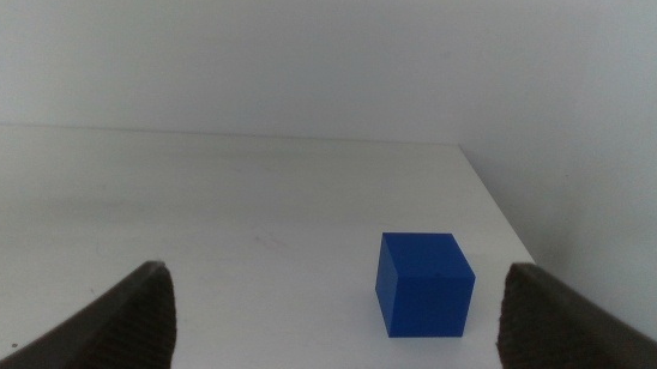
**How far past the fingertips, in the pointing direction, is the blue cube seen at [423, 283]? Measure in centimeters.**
18.8 cm.

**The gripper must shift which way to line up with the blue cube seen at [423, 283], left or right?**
Right.

